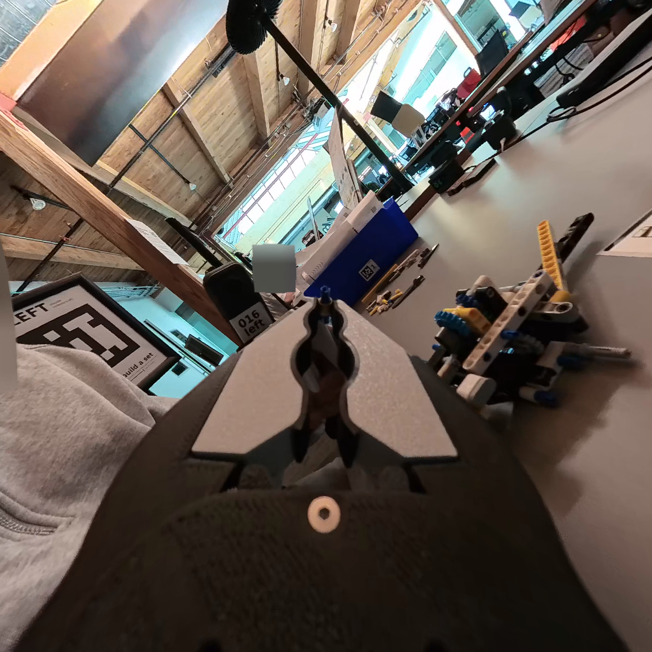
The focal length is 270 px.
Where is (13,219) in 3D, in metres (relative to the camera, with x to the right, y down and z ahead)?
(-3.334, -1.134, 2.914)

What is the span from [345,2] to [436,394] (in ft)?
24.464

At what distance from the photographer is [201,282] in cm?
193.2

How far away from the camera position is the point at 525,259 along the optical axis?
244 mm

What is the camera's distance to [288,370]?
8.7cm

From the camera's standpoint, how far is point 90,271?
14.868 ft

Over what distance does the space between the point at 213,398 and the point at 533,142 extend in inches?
24.55

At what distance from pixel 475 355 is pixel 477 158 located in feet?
2.592

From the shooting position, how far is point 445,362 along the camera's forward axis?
0.167 m

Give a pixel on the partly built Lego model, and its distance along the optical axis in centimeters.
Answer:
[511,335], 14.1 centimeters

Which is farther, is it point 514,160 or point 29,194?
point 29,194

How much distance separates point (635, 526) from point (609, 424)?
3.9cm

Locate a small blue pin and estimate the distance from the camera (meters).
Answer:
(324, 295), 0.141 meters

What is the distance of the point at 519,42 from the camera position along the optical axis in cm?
193.8

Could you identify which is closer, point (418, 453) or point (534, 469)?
point (418, 453)

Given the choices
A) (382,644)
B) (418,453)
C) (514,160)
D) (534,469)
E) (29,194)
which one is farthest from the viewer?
(29,194)

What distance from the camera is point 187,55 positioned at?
195.5 cm

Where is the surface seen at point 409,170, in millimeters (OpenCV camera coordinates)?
(915, -1709, 3002)

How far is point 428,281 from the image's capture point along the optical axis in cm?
38.4
